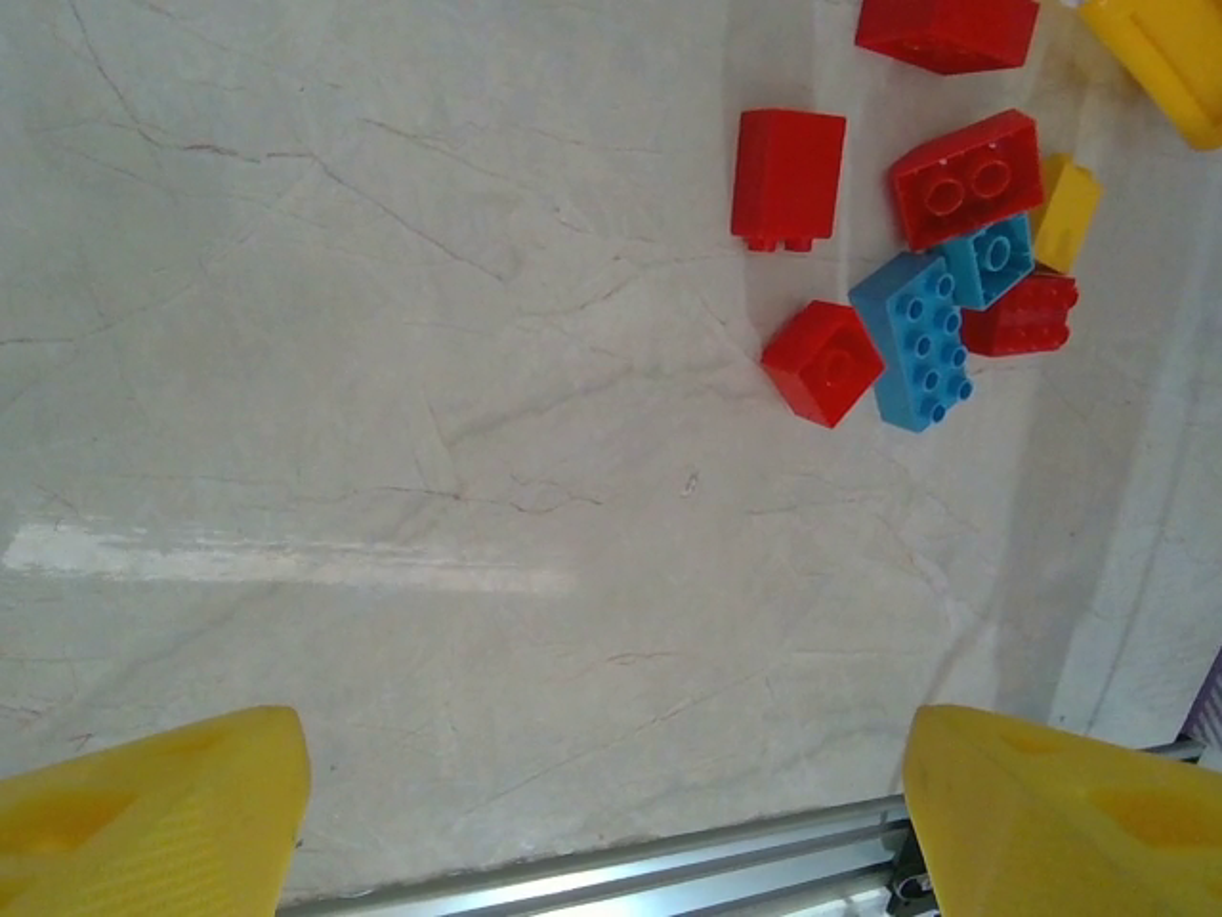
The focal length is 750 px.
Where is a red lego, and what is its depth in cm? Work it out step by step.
Location: (791, 151)
Edge pixels: (782, 246), (794, 110)
Size in the image = √((794 − 782)² + (246 − 110)²) = 137 px
True size ≈ 4.0 cm
Distance from the camera = focal length × true size ÷ size in the image = 750 × 4.0 ÷ 137 = 21.9 cm
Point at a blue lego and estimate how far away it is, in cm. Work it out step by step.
Location: (909, 314)
Edge pixels: (893, 258), (937, 422)
Size in the image = √((937 − 893)² + (422 − 258)²) = 170 px
True size ≈ 6.8 cm
Distance from the camera = focal length × true size ÷ size in the image = 750 × 6.8 ÷ 170 = 30.0 cm
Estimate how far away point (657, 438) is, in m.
0.263
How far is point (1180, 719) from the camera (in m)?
0.613
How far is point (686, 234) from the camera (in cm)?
24.3
